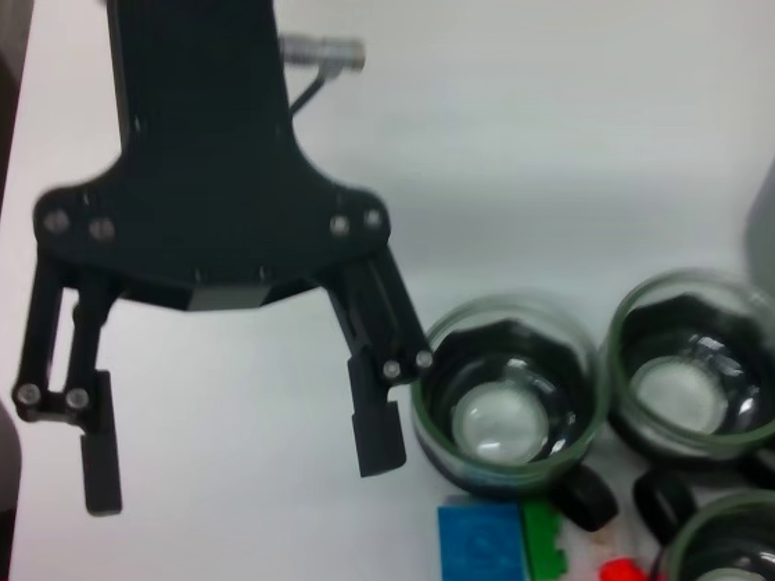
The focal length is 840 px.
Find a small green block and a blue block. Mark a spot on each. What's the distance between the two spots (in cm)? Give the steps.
Small green block: at (541, 519), depth ~ 32.8 cm
Blue block: at (481, 544), depth ~ 32.6 cm
Difference across the image ~ 2.5 cm
Depth difference = 32.8 - 32.6 = 0.2 cm
Distance = sqrt(difference across the image**2 + depth difference**2) = sqrt(2.5**2 + 0.2**2) = 2.5 cm
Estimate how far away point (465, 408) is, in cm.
36.1
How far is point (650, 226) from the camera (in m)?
0.41
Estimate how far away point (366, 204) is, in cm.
20.2
